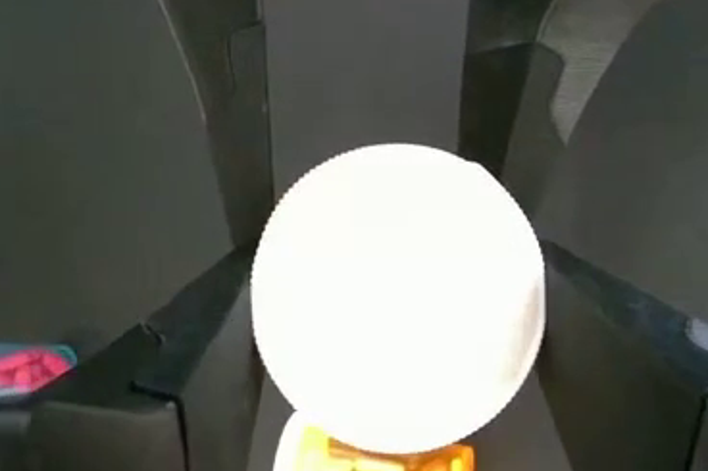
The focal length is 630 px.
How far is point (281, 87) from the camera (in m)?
0.31
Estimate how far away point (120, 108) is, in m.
0.34
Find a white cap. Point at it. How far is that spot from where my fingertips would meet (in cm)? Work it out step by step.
Where the fingertips would meet: at (412, 279), depth: about 10.9 cm
White cap: at (299, 310), depth: about 9.1 cm
Forward = object depth - fingertip depth = 9.1 - 10.9 = -1.8 cm
Right of the fingertips: about -1.8 cm
Down from the fingertips: about 0.1 cm
Total distance = sqrt(forward^2 + right^2 + down^2) = sqrt((-1.8)^2 + (-1.8)^2 + 0.1^2) = 2.5 cm
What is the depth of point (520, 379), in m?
0.09
